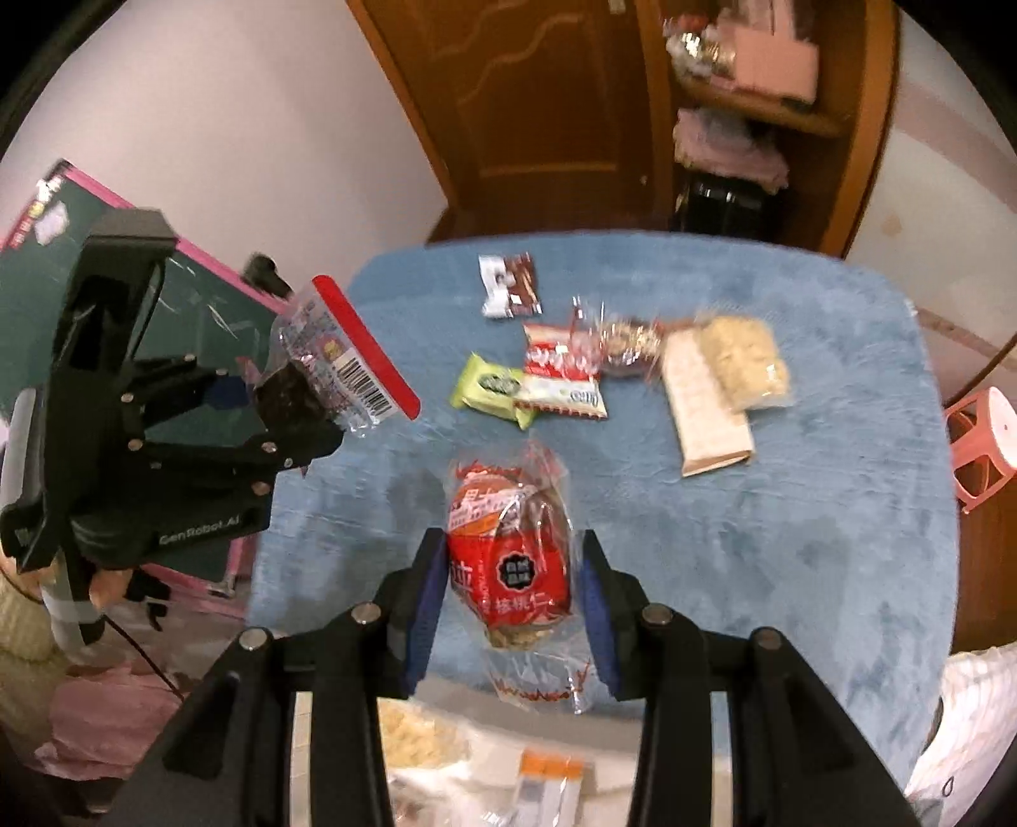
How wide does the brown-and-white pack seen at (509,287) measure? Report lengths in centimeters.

Just about 5.1 centimeters.

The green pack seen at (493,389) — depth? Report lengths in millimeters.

Looks like 316 millimeters.

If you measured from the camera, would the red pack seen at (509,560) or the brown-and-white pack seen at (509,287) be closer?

Closer: the red pack

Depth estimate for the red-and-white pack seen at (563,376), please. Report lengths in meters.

The camera is 0.299 meters from the red-and-white pack seen at (563,376).

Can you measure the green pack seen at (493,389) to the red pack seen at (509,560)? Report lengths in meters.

It's about 0.224 meters.

